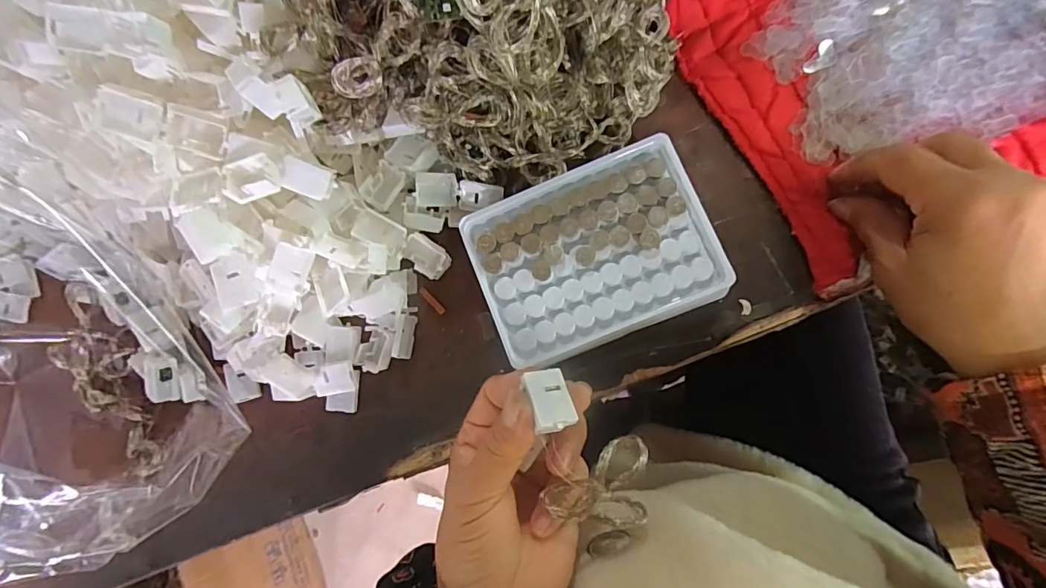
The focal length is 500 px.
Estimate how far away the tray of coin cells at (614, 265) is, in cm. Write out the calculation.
Edge pixels: (486, 302), (705, 209)
Physical size ≈ 13.9 cm
Size in pixels = √((705 - 486)² + (302 - 209)²) = 238 px
Distance from the camera = focal length · physical size / size in pixels = 500 · 13.9 / 238 = 29.2 cm
